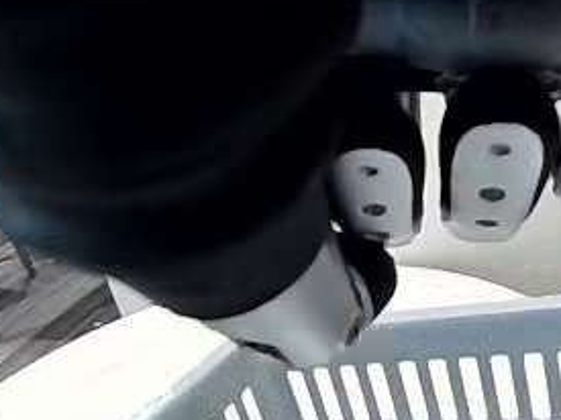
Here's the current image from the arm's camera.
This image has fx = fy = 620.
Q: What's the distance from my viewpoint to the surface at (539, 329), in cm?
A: 26.0
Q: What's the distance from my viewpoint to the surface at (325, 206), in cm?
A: 8.5
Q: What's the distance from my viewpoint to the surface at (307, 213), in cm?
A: 8.0
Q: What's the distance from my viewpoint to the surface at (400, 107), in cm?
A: 8.8
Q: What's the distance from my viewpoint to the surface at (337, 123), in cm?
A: 8.1
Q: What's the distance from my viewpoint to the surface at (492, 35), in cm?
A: 7.6
